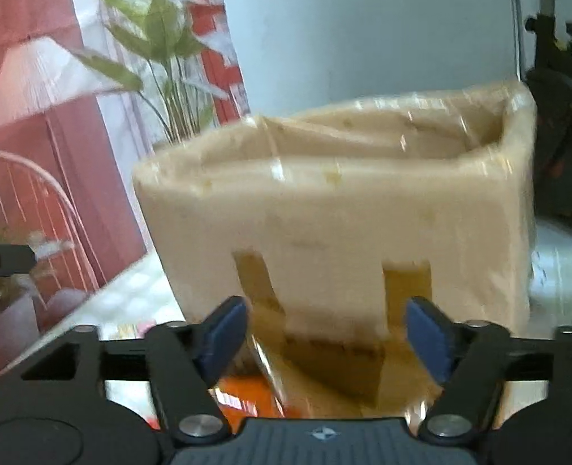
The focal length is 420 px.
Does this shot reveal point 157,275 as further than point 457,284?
Yes

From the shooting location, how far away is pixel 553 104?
1.06 m

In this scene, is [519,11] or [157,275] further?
[519,11]

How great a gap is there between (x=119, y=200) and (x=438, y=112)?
0.58 m

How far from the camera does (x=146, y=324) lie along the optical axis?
0.54 m

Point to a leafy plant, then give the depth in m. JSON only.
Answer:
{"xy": [158, 12], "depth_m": 0.736}

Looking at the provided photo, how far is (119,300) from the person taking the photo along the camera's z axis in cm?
61.7

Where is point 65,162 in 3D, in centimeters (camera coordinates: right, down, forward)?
(-37.2, -10.9, 63.1)

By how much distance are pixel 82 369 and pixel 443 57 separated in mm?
1528

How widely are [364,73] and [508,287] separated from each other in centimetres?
122.5

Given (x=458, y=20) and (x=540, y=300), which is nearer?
(x=540, y=300)

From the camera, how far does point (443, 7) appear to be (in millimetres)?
1266

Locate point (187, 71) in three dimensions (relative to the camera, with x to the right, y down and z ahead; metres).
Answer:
(-0.210, -0.330, 0.818)

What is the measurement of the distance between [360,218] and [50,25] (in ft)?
2.13

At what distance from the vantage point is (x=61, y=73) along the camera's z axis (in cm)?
60.0

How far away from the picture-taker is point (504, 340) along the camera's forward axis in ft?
0.27

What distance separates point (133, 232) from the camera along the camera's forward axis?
76.1cm

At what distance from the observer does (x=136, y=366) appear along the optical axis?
0.280ft
